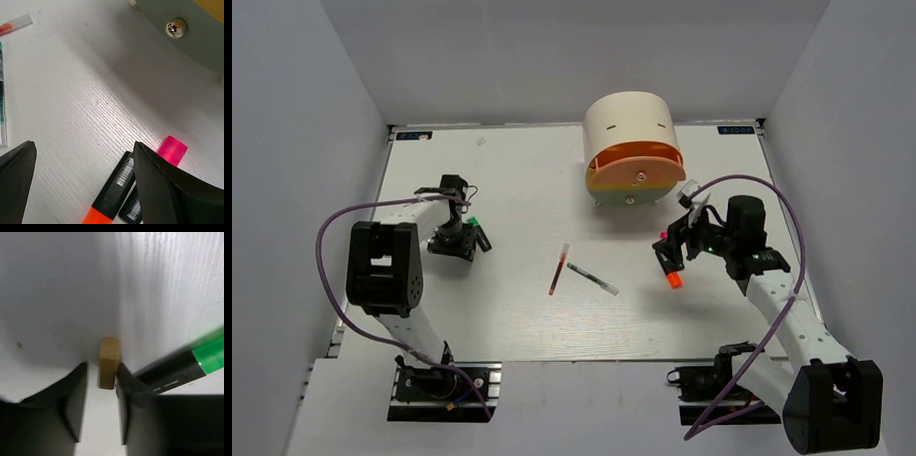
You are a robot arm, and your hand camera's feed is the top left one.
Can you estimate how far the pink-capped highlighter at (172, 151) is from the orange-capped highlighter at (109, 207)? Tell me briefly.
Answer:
Estimated: 9.1 centimeters.
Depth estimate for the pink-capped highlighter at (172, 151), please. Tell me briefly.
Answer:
Depth: 27.3 centimeters.
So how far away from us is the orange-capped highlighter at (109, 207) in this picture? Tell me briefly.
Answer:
It's roughly 25.3 centimeters from the lens.
